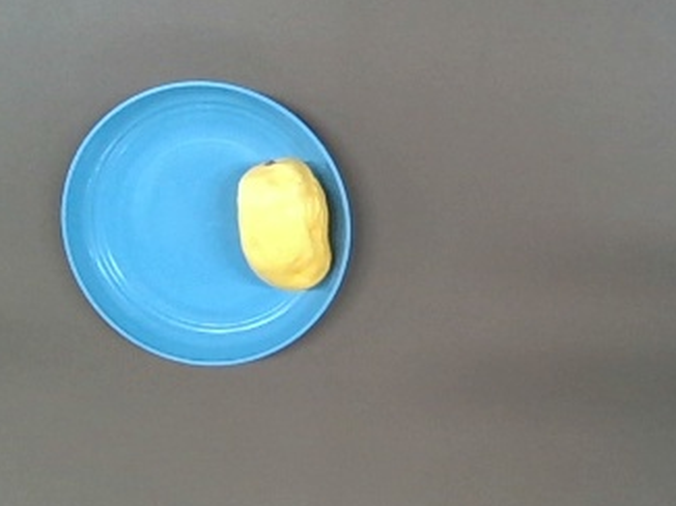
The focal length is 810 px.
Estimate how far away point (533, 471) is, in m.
0.60
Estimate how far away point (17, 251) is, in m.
0.58
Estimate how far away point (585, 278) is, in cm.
56.7
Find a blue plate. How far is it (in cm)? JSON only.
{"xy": [158, 264], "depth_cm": 57.1}
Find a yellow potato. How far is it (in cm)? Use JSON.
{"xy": [283, 200], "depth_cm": 51.5}
